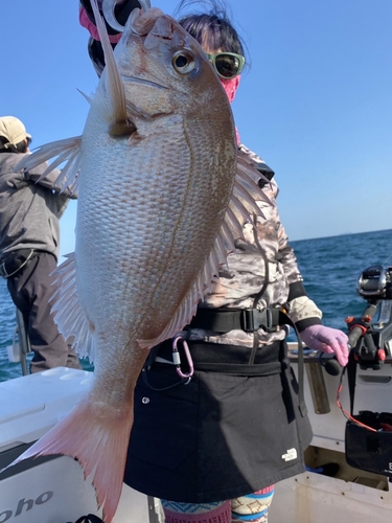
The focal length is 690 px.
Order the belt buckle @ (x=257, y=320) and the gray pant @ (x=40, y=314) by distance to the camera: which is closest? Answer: belt buckle
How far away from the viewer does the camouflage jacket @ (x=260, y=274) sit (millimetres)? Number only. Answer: 1679
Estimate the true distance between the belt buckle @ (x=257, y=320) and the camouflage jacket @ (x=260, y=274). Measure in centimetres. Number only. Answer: 11.4
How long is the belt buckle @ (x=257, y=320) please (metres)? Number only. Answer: 0.082
